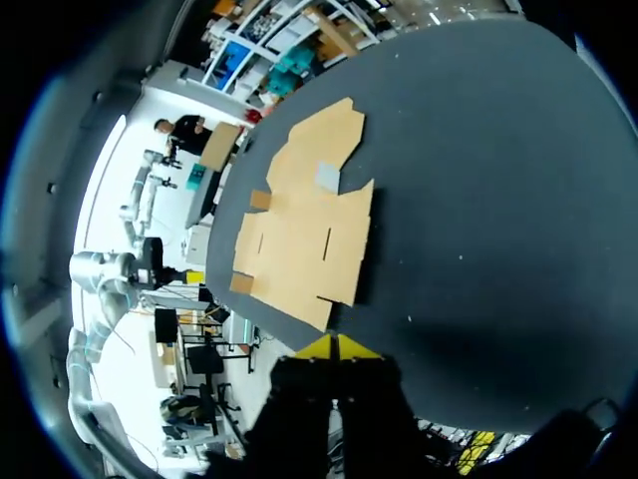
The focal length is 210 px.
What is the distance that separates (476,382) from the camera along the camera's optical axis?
4.88 inches

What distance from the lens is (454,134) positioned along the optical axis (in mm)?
175

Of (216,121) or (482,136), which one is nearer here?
(482,136)

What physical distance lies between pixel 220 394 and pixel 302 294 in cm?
301.5

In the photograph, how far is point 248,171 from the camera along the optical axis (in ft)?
1.920

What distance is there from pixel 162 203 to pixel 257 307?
3179mm

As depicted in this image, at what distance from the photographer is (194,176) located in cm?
175.5

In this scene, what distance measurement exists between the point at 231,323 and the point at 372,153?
5.712 feet

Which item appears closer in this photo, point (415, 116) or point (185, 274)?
point (415, 116)

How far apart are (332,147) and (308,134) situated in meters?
0.108

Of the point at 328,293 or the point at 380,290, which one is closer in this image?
the point at 380,290

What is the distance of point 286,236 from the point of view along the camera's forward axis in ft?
1.138

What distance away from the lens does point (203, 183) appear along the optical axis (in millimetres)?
1450

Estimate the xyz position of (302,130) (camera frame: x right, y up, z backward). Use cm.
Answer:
(-7.0, 28.0, -39.9)

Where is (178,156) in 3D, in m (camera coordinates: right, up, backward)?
(-2.407, 1.553, -2.292)

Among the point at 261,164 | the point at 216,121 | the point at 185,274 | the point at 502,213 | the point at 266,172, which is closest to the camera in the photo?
the point at 502,213

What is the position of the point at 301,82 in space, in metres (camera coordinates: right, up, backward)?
(-0.420, 2.241, -1.973)

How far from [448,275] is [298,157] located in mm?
347

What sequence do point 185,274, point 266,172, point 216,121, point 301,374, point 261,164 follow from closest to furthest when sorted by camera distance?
point 301,374 → point 185,274 → point 266,172 → point 261,164 → point 216,121

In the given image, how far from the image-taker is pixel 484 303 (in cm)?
13.8

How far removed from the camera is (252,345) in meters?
1.801

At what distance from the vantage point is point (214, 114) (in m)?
2.466

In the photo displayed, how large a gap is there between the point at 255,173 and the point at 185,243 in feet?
8.801
